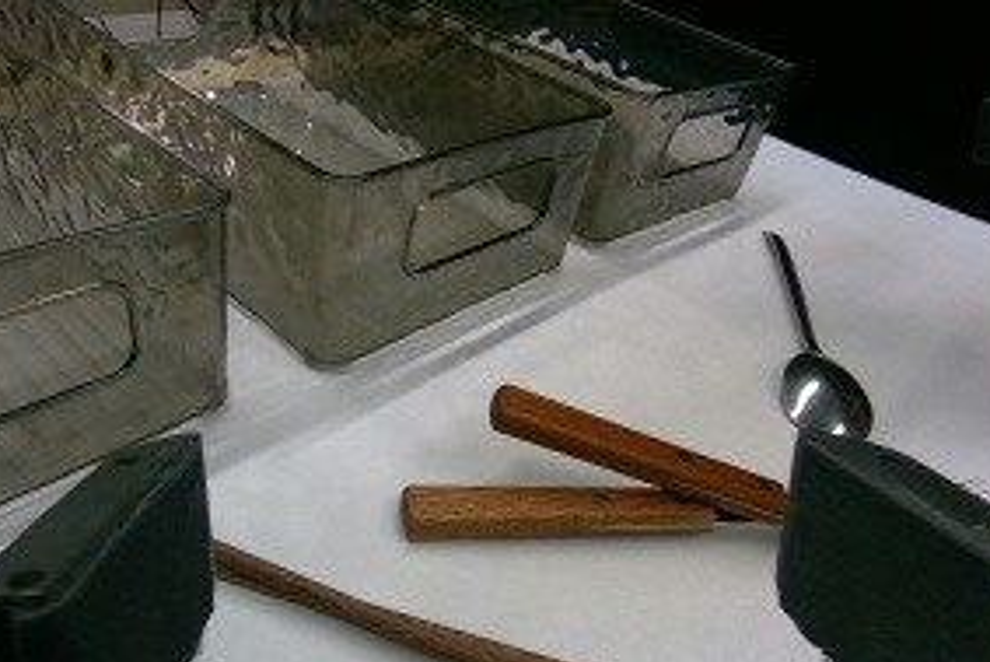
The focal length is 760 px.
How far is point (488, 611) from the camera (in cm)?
21.4
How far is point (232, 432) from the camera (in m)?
0.251
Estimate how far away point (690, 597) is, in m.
0.228
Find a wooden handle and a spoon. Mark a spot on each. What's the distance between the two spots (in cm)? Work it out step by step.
Wooden handle: pixel (449, 513), depth: about 22.6 cm
Spoon: pixel (827, 401), depth: about 31.3 cm
Difference across the image: about 16.2 cm
Depth difference = 31.3 - 22.6 = 8.7 cm
Total distance = sqrt(difference across the image^2 + depth difference^2) = sqrt(16.2^2 + 8.7^2) = 18.4 cm
